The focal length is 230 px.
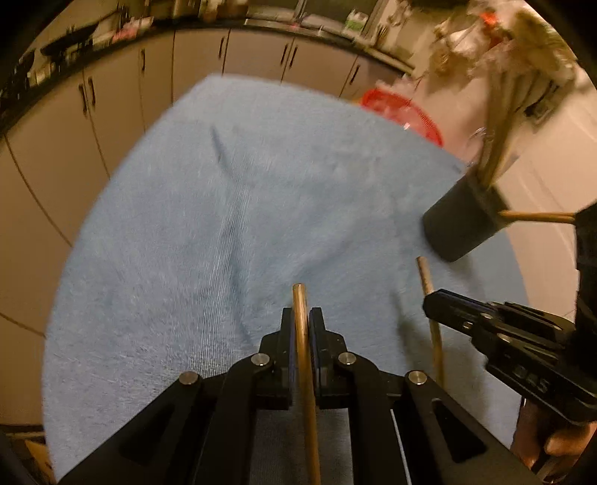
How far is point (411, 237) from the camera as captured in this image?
23.3 cm

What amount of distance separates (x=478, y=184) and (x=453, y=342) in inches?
6.33

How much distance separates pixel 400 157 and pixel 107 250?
0.406 meters

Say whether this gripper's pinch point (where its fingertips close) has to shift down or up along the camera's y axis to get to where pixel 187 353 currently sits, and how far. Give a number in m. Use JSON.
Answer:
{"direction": "down", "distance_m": 0.026}

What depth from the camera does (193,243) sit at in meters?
0.159

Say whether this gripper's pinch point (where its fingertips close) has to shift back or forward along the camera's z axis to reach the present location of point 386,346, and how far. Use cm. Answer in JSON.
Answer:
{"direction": "forward", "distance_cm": 3.2}

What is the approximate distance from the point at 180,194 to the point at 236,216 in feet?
0.186

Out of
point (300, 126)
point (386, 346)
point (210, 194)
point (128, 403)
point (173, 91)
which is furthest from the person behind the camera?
point (173, 91)

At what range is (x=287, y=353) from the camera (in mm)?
80

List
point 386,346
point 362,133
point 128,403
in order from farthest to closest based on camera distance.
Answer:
1. point 362,133
2. point 386,346
3. point 128,403

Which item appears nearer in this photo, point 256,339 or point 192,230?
point 256,339

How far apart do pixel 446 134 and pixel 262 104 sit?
0.822m

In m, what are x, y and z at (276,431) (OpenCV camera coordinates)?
(-0.013, 0.110, 0.113)

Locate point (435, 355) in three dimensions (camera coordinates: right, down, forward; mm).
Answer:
(100, 72, 132)

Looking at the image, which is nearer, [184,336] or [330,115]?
[184,336]

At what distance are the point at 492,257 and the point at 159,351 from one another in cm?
46.1

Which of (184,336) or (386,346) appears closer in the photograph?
(184,336)

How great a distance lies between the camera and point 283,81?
1.061 m

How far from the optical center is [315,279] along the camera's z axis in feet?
0.571

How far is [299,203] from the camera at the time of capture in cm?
20.8

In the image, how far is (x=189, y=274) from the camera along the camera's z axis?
14.7 cm

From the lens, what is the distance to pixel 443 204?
0.217 metres

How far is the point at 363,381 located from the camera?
0.208ft

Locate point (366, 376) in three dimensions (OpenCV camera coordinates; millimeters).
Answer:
(23, 40, 65)

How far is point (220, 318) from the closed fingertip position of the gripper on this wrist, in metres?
0.052

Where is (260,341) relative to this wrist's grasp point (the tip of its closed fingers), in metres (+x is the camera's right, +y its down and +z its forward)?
(-0.024, 0.020, 0.010)

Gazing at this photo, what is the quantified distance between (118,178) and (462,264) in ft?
1.347
